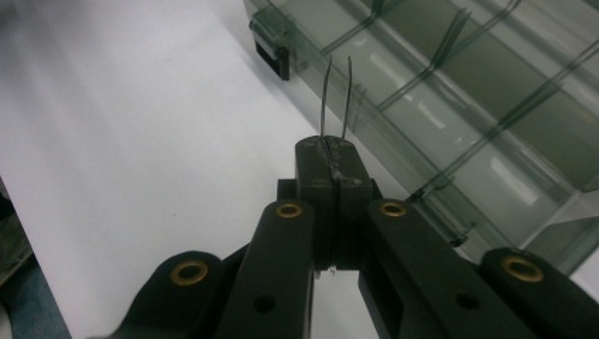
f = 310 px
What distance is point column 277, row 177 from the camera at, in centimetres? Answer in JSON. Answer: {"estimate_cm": 16.1}
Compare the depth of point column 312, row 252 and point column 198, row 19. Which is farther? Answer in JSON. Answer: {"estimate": "point column 198, row 19"}
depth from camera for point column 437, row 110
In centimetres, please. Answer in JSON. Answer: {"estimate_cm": 16.5}
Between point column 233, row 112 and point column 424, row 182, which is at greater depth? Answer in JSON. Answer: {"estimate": "point column 233, row 112"}
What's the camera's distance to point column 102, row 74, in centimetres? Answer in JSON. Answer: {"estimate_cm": 18.7}
